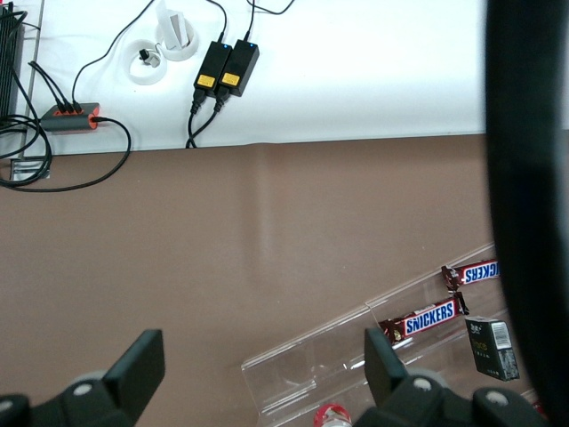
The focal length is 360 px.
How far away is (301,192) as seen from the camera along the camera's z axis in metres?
0.638

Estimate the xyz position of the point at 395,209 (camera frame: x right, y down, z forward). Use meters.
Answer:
(0.187, -0.002, 0.627)

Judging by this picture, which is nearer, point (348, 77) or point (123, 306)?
point (123, 306)

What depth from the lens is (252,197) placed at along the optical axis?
0.633 meters

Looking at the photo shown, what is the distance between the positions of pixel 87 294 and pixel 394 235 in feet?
1.722

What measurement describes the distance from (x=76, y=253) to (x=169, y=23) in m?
0.439

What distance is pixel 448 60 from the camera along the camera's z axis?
70.1 centimetres

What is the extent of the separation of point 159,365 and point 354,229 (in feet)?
1.661

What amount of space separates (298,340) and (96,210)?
418 mm

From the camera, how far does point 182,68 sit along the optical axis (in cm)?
68.5

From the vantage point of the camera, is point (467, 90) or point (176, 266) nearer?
point (176, 266)

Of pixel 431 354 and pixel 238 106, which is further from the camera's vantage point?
pixel 238 106

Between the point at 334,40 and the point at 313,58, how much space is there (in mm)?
60

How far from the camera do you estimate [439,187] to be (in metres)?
0.641

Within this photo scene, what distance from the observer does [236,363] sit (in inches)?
22.03

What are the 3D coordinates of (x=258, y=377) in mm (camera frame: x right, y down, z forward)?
(-49, 261, 553)

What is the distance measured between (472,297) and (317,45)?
54.2cm

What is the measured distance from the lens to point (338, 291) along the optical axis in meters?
0.585

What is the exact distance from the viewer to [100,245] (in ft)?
1.997

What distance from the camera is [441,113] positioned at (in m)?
0.682

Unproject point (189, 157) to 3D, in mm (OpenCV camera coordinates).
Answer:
(-190, -100, 668)
